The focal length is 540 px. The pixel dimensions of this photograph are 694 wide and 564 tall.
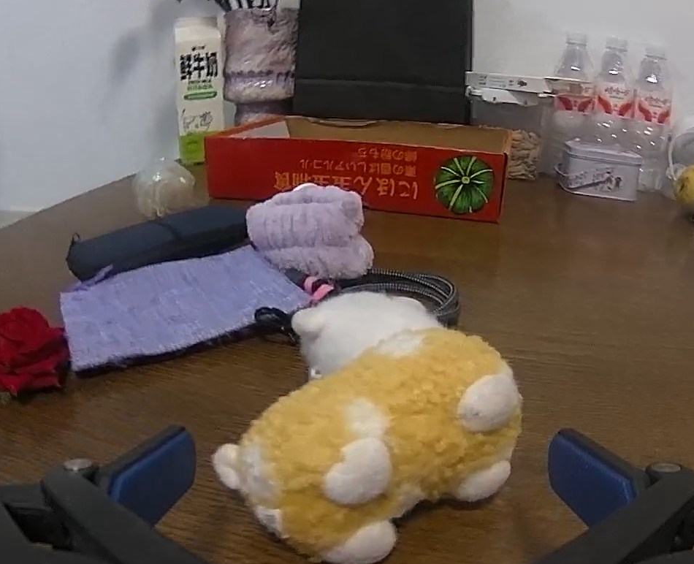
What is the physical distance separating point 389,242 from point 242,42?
0.477m

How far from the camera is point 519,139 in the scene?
70.3 centimetres

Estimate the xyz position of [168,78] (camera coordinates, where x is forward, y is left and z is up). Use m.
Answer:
(0.953, 0.344, 0.390)

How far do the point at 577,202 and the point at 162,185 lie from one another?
47.6 centimetres

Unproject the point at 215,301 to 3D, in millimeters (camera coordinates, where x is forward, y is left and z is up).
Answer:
(317, 78, -11)

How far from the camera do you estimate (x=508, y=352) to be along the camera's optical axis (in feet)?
0.963

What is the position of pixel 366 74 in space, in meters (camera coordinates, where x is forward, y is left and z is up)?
(0.732, -0.025, 0.295)

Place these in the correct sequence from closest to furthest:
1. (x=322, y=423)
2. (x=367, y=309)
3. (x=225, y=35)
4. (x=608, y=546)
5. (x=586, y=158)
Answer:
(x=608, y=546) → (x=322, y=423) → (x=367, y=309) → (x=586, y=158) → (x=225, y=35)

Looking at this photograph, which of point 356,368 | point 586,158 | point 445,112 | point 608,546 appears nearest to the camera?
point 608,546

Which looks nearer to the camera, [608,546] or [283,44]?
[608,546]

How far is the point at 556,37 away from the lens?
726 mm

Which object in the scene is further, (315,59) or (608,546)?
(315,59)

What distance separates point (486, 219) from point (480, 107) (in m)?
0.263

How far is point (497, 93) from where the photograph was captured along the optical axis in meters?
0.680

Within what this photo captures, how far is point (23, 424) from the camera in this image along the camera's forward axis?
0.225m

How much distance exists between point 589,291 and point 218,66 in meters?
0.641

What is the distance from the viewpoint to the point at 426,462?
0.531 ft

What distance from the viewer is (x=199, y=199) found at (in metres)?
0.603

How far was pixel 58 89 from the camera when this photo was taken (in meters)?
1.042

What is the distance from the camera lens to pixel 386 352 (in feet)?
0.617

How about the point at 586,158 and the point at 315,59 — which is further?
the point at 315,59

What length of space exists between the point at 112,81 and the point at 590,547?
3.786ft

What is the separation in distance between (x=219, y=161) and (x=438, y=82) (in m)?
0.321
